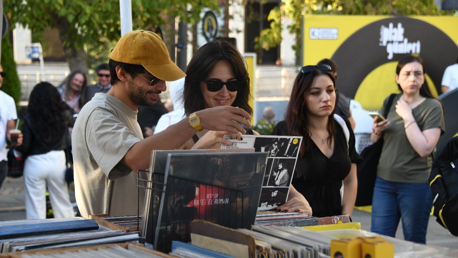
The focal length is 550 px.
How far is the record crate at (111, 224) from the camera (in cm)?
198.9
